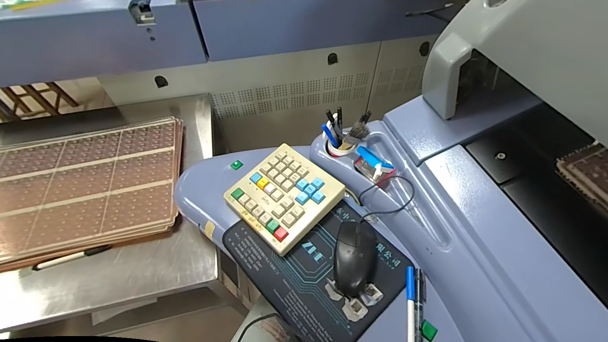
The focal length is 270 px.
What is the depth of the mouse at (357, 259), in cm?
42.1
